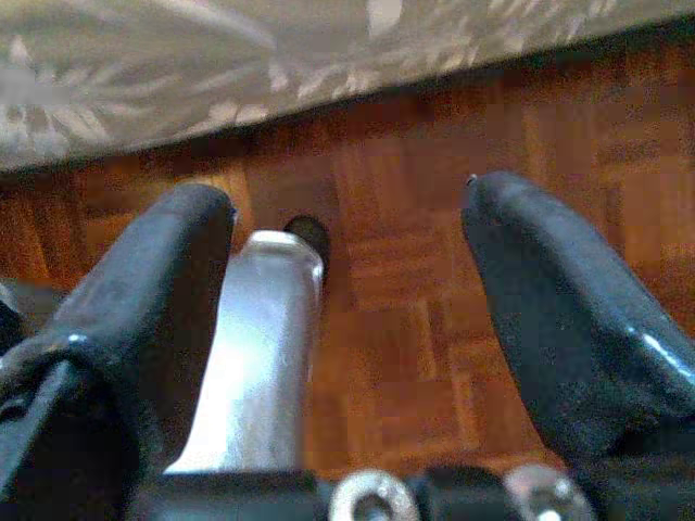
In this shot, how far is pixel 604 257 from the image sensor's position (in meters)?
0.06

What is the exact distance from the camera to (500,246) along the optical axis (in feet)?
0.27

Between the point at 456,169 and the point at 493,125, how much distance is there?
82 mm

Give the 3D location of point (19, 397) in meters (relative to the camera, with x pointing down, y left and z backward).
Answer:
(0.017, 0.040, -0.053)

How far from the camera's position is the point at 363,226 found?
25.81 inches

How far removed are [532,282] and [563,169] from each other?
65.6 centimetres

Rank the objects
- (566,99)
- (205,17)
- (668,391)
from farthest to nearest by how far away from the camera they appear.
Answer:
1. (566,99)
2. (205,17)
3. (668,391)

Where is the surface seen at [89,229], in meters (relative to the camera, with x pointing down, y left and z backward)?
(-0.040, 0.388, -0.660)

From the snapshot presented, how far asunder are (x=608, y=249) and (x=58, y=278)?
2.580ft

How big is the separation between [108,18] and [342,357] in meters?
0.55

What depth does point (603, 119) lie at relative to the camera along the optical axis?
63.0 centimetres

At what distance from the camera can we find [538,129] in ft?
2.07

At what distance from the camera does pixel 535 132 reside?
0.63 meters

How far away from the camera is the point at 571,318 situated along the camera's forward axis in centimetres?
6.2

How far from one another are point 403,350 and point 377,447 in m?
0.18

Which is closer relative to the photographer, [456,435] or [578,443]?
[578,443]

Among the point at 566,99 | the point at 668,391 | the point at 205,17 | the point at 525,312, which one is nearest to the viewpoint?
the point at 668,391

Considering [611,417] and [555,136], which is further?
[555,136]

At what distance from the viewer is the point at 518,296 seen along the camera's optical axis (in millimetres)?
75

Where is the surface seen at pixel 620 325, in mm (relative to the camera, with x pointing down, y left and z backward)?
(9, -36, -56)

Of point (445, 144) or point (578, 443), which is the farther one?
point (445, 144)

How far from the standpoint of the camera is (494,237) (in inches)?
3.27

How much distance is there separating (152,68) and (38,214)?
0.47 m
